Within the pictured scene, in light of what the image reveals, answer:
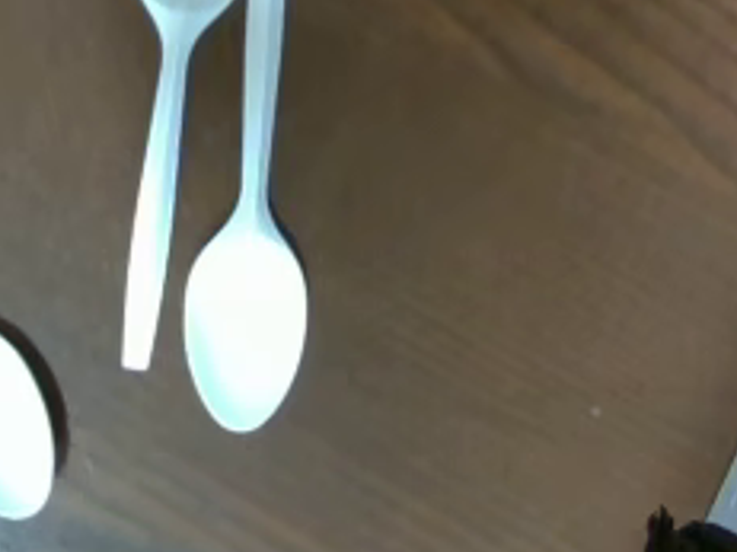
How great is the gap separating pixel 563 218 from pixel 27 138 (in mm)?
173

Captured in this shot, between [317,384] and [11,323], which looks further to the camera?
[317,384]

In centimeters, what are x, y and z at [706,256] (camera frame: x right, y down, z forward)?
(10.6, -0.7, 36.5)

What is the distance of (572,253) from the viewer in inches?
13.91

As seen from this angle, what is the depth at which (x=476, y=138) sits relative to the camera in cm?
34.5

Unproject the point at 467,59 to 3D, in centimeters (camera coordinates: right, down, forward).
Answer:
(3.0, -7.0, 34.5)

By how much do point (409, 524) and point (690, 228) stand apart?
0.132 m

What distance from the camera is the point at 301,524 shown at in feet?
1.086

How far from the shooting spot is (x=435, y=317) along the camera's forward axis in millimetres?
342

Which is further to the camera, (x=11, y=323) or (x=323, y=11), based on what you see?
(x=323, y=11)

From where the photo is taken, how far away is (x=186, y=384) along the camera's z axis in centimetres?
32.2

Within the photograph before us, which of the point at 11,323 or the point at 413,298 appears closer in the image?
the point at 11,323

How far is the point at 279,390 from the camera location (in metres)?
0.315

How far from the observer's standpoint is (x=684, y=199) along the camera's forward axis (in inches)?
14.30

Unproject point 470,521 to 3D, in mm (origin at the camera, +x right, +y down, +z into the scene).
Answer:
(30, 77, 345)

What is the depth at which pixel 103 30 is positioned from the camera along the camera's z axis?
31.4cm

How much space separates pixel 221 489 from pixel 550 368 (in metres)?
0.112

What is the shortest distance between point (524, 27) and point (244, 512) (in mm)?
180

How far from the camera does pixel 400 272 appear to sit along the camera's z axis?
33.9 cm

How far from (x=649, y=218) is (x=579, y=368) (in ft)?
0.177

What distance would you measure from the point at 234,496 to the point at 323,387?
0.144ft
